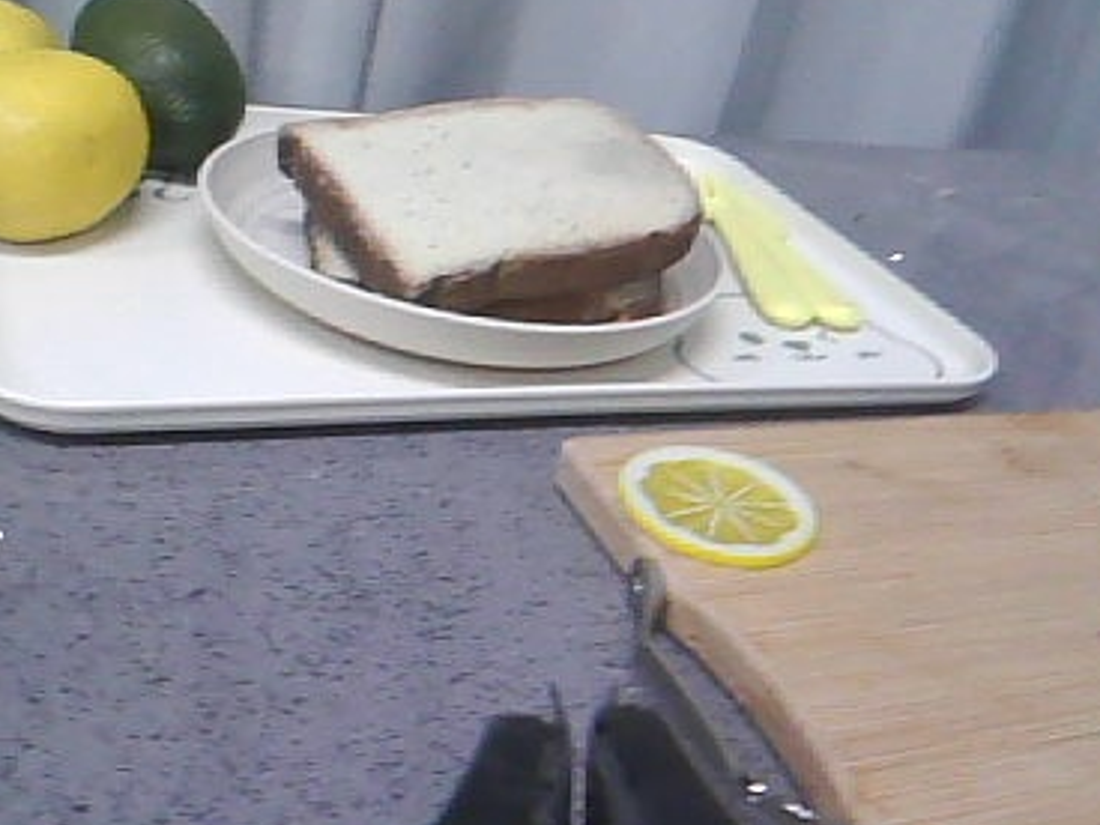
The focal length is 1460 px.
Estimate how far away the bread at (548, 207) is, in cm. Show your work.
True size ≈ 13.9 cm
Edges: (309, 207), (697, 207)
Size in the image = 697 - 309 = 388 px
Distance = focal length · true size / size in the image = 1460 · 13.9 / 388 = 52.3 cm
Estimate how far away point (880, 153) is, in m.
0.848
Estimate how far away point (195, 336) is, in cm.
48.5
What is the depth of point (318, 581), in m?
0.387
